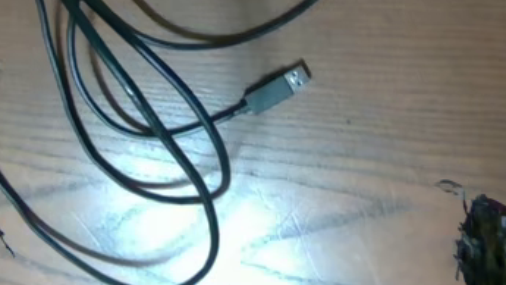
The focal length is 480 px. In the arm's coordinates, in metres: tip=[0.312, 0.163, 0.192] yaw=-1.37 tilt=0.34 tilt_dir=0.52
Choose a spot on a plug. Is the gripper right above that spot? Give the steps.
Plug: pixel (279, 87)
Spot straight below the gripper: (249, 98)
Error right in the image: about 0.018 m
Error up in the image: about 0.008 m
Image right, in the arm's axes = (cos(yaw), sin(yaw)) = (cos(-1.37), sin(-1.37)) = (0.199, -0.980)
Image up, in the arm's axes = (-sin(yaw), cos(yaw)) = (0.980, 0.199)
Move = error right * image right + error up * image up = 0.018 * (0.199, -0.980) + 0.008 * (0.980, 0.199) = (0.011, -0.016) m
Target = tip + move = (0.312, 0.163) + (0.011, -0.016) = (0.323, 0.147) m
Length of the move = sqrt(0.011^2 + (-0.016)^2) = 0.019 m
Lined up (within 0.02 m)? 0.019 < 0.02, so yes
